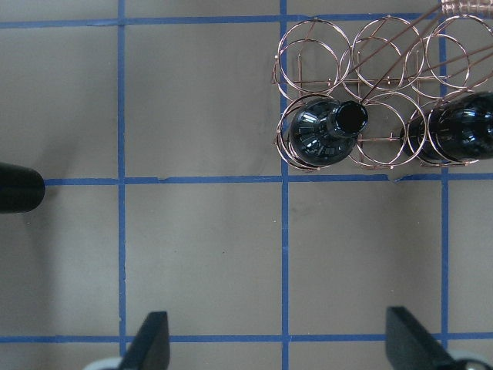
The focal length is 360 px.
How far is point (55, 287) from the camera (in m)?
0.54
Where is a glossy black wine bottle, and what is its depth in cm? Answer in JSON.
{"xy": [313, 121], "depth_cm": 35.4}
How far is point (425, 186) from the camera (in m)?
0.53
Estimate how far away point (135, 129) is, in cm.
53.3
